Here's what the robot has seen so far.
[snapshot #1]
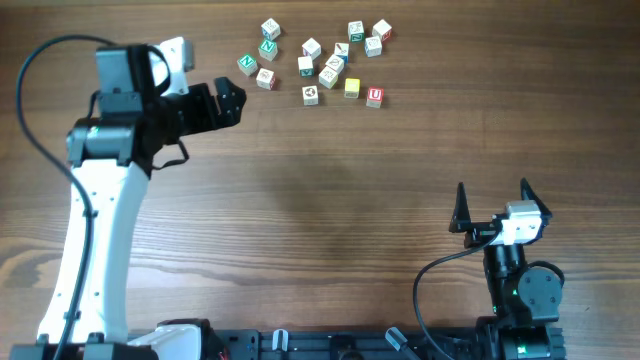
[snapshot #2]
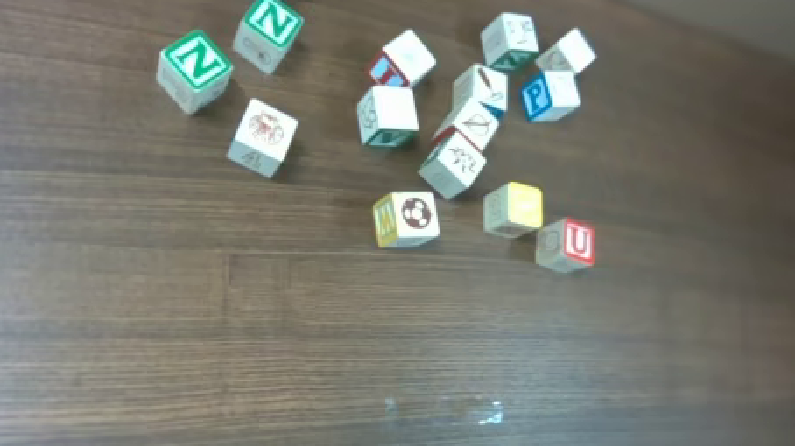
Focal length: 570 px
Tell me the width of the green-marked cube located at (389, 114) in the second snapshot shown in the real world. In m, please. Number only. 0.040
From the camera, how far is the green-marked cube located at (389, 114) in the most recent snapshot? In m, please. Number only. 0.369
